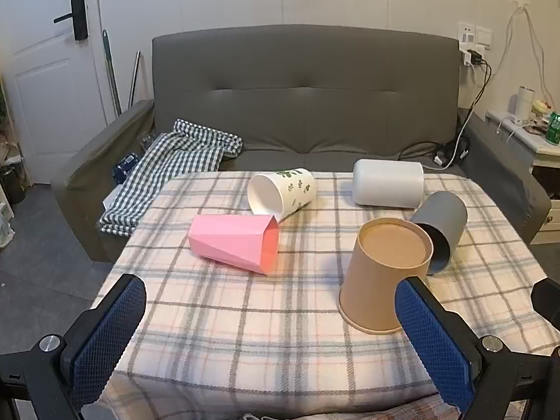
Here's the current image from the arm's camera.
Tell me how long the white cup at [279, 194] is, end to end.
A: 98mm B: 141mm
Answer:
A
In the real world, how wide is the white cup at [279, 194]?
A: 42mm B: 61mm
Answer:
B
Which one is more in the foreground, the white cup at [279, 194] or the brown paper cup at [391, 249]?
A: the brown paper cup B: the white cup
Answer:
A
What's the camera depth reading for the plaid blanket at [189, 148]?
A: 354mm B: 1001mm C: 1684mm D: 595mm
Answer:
B
